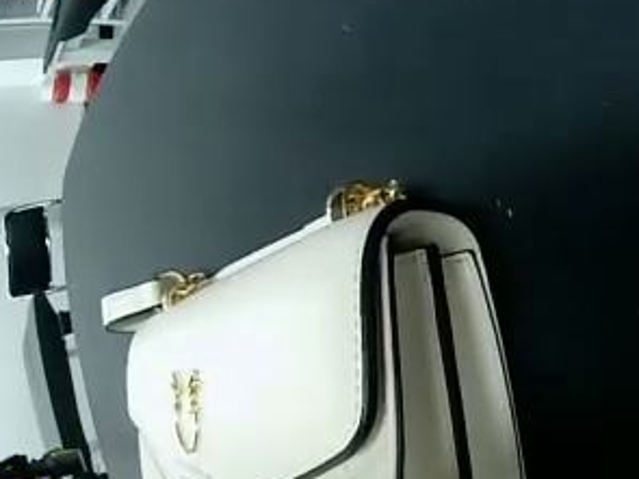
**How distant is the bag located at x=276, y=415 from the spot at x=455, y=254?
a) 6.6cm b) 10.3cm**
a) 6.6cm

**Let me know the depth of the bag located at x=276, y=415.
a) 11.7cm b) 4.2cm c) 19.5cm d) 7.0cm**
a) 11.7cm

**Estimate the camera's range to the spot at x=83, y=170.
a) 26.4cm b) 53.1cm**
b) 53.1cm

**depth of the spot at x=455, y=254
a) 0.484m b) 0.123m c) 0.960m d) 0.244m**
b) 0.123m

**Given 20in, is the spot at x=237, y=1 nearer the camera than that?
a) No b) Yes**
b) Yes

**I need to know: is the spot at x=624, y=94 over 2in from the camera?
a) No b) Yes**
b) Yes

